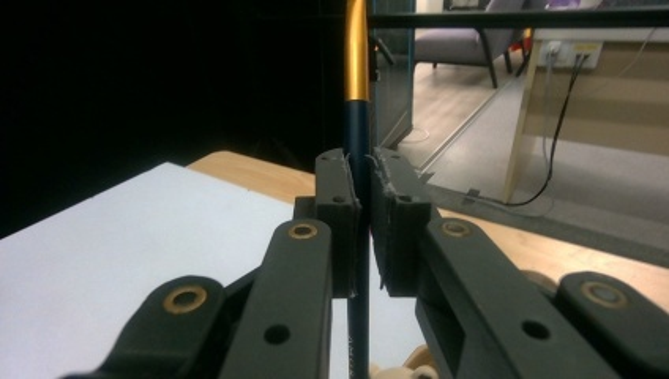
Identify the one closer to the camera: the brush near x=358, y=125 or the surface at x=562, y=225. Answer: Looks like the brush near x=358, y=125.
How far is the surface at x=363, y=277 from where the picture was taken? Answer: Roughly 98 mm.
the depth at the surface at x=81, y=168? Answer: Close to 1026 mm.
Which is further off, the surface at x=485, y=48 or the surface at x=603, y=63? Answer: The surface at x=485, y=48, by depth.
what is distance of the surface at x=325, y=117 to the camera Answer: Close to 1401 mm.
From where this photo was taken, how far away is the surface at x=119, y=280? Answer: The camera is 341 mm from the surface at x=119, y=280.
